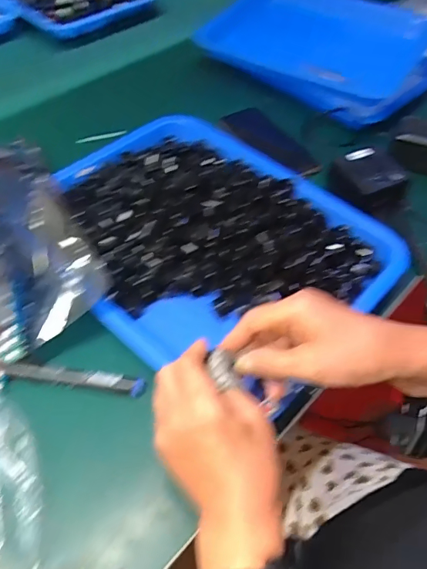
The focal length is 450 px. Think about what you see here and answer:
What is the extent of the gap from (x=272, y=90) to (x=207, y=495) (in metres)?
0.588

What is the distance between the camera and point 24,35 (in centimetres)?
74.9

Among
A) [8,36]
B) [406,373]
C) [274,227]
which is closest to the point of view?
[406,373]

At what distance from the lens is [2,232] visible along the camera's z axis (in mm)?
482

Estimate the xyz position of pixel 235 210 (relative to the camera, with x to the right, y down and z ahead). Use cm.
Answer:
(2.5, -8.2, 50.3)

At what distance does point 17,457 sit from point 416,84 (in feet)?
2.448

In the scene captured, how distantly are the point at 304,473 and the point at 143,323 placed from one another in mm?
297

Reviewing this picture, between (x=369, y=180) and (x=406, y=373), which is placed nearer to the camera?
(x=406, y=373)

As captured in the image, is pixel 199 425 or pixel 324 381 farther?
pixel 324 381

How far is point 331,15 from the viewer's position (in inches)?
29.09

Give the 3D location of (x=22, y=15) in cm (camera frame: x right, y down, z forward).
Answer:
(-31.8, -44.7, 74.9)

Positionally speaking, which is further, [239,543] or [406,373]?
[406,373]

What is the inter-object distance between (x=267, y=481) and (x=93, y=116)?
2.336 ft

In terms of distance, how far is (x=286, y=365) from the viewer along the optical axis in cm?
33.5

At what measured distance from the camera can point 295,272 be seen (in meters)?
0.472

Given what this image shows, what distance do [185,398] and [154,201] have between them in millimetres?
264

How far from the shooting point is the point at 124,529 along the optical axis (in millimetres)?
359

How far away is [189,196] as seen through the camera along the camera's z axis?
49.6 cm

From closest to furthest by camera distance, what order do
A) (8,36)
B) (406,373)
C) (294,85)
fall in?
(406,373)
(294,85)
(8,36)

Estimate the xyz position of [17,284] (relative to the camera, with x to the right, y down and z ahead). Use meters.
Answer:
(-0.204, 0.000, 0.467)

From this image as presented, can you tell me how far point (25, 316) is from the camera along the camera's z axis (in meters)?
0.450

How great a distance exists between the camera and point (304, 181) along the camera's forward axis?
556 millimetres

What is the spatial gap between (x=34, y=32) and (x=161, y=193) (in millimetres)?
482
